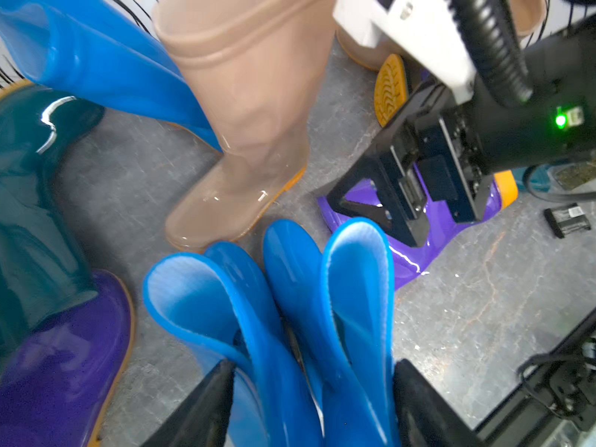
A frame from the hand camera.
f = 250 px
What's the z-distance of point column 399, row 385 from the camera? Roughly 82mm.
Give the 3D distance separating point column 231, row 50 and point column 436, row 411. Roughly 199mm.
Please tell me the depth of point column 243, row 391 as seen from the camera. I'd say 91mm.
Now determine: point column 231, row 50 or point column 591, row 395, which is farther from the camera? Point column 591, row 395 sits farther back.
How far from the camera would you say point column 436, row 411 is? The camera is 64mm from point column 436, row 411.
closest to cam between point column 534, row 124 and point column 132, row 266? I'd say point column 534, row 124.
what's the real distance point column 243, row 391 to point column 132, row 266 About 344mm apart.
